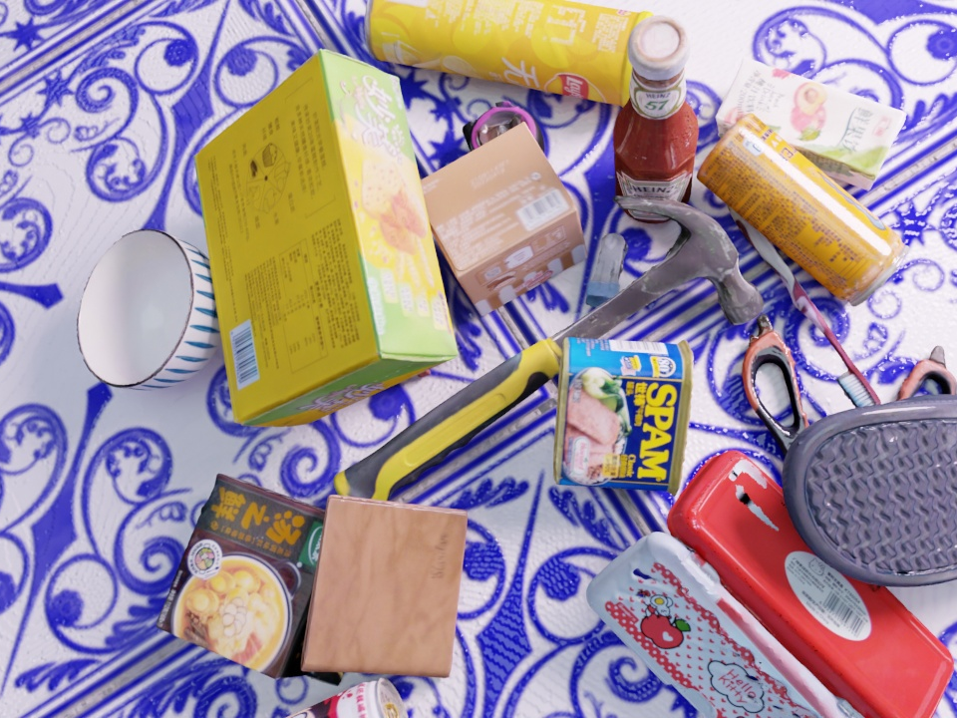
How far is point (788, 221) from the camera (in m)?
0.605
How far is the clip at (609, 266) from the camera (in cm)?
67.4
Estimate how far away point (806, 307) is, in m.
0.635
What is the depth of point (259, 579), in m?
0.614
